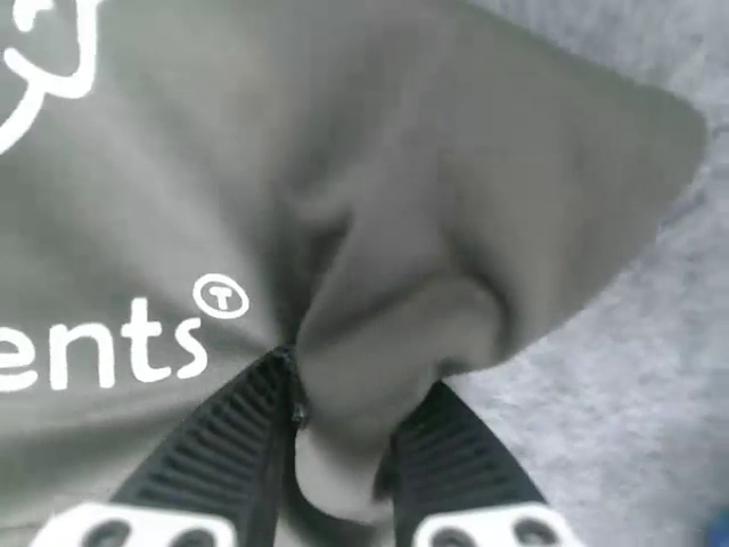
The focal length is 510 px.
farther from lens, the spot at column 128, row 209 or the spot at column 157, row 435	the spot at column 157, row 435
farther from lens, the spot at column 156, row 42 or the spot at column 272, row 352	the spot at column 272, row 352
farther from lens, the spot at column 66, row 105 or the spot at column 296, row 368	the spot at column 296, row 368
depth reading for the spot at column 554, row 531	75 mm
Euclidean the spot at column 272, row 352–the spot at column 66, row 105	65 mm
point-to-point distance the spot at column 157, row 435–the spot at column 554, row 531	99 mm
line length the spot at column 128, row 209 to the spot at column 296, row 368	50 mm
